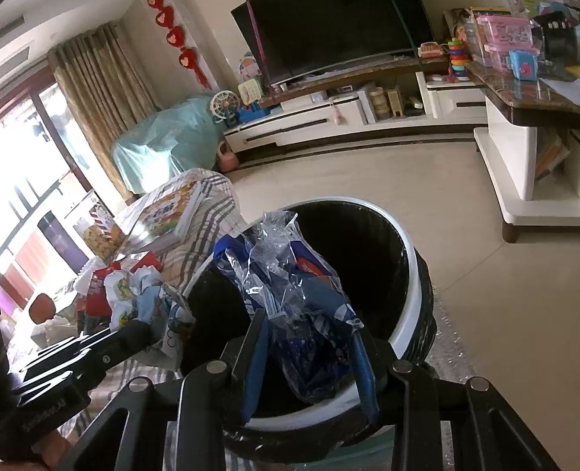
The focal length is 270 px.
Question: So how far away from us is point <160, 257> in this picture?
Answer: It's roughly 0.37 metres from the lens.

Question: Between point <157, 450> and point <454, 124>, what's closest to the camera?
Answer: It looks like point <157, 450> is nearer.

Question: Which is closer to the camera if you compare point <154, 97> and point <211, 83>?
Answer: The nearer one is point <211, 83>.

